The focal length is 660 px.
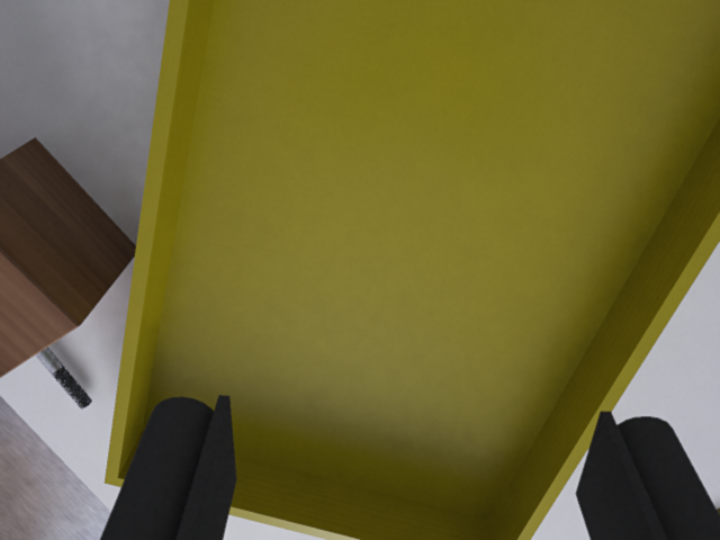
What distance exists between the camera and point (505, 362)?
0.259 metres

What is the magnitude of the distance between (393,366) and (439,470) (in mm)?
60

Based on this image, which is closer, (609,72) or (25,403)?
(609,72)

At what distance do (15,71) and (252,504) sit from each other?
0.185 metres

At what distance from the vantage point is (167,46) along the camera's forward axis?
0.595ft

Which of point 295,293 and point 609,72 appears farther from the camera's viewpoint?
point 295,293

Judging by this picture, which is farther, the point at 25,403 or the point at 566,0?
the point at 25,403

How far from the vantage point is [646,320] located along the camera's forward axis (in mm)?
217

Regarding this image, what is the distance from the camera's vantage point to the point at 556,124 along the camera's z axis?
0.212m

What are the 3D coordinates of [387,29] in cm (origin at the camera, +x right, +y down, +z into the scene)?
(0.8, -7.3, 20.2)

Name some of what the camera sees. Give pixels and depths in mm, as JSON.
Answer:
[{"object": "tray", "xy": [416, 245], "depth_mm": 237}, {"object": "block", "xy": [50, 253], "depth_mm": 208}, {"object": "bolt", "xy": [64, 378], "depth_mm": 274}]

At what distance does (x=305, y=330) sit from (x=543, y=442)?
0.107m

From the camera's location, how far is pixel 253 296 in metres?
0.252

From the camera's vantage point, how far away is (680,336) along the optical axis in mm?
251

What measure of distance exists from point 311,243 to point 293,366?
5.6cm

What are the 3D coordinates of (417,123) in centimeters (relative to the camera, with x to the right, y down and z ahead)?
(1.9, -4.8, 21.5)

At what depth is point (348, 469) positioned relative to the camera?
0.292 meters

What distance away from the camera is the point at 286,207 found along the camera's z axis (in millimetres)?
233
